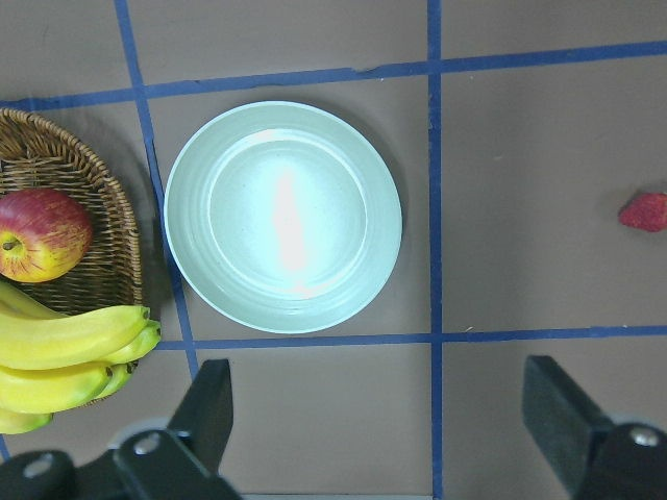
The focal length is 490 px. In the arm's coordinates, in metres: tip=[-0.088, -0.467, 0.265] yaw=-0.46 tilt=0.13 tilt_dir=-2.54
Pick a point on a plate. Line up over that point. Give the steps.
Plate: pixel (283, 223)
Going straight down, the gripper lands at: (381, 200)
Offset right in the picture ≈ -0.083 m
Offset up in the picture ≈ -0.021 m
Picture right, in the arm's axes = (cos(yaw), sin(yaw)) = (cos(-0.46), sin(-0.46)) = (0.896, -0.444)
Picture up, in the arm's axes = (-sin(yaw), cos(yaw)) = (0.444, 0.896)
Move = offset right × picture right + offset up × picture up = -0.083 × (0.896, -0.444) + (-0.021) × (0.444, 0.896) = (-0.084, 0.018) m
Goal = tip + move = (-0.088, -0.467) + (-0.084, 0.018) = (-0.172, -0.449) m
Length of the move = √((-0.084)² + 0.018²) = 0.086 m
Lined up already (within 0.02 m)? 0.086 ≥ 0.02, so no
